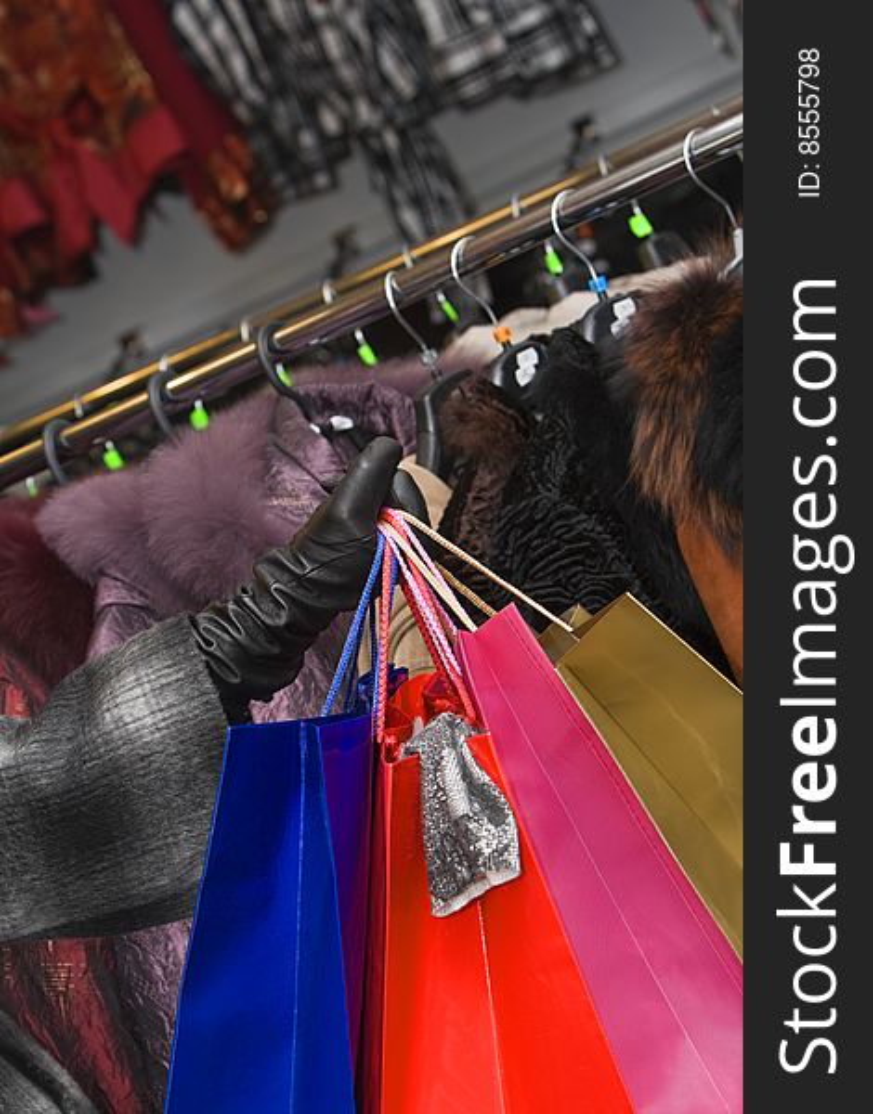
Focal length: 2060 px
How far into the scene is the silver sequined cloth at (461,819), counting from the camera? The silver sequined cloth at (461,819) is at a depth of 1.361 m.
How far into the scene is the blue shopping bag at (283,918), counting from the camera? The blue shopping bag at (283,918) is at a depth of 1.367 m.
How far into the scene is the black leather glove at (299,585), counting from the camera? The black leather glove at (299,585) is at a depth of 1.448 m.
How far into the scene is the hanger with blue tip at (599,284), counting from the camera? The hanger with blue tip at (599,284) is at a depth of 1.970 m.
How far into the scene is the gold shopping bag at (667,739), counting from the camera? The gold shopping bag at (667,739) is at a depth of 1.391 m.
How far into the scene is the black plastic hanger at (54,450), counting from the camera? The black plastic hanger at (54,450) is at a depth of 2.127 m.
